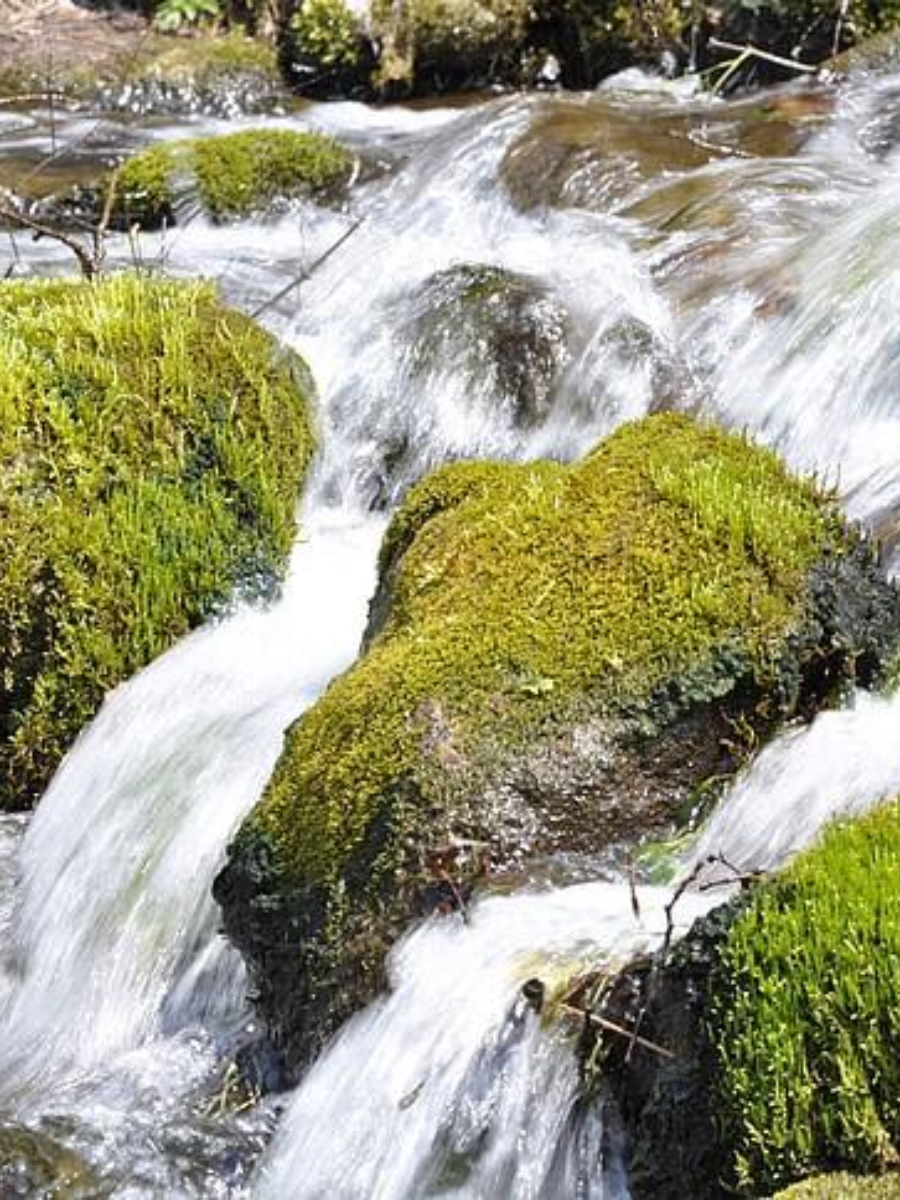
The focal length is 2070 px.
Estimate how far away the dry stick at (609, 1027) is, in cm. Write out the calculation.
Endpoints: (558, 1005), (675, 1057)
True size ≈ 25.6 cm
Apparent size = √((675 - 558)² + (1057 - 1005)²) = 128 px
Depth = focal length · true size / apparent size = 2070 · 25.6 / 128 = 414.0 cm
